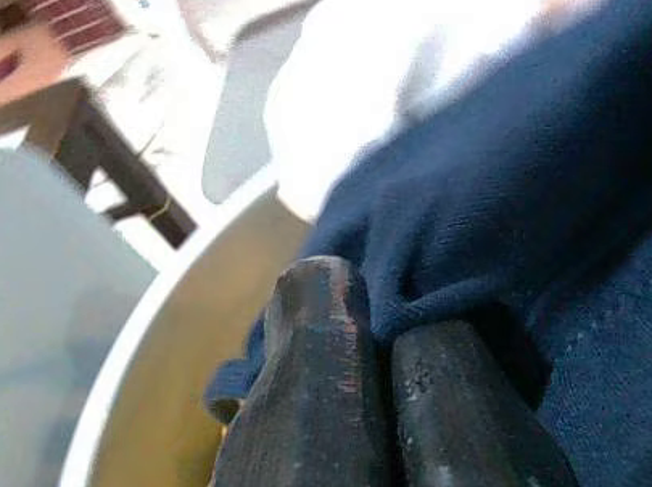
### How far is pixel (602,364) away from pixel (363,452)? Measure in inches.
1.6

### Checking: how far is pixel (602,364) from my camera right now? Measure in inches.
3.3

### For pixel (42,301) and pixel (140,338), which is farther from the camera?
pixel (42,301)

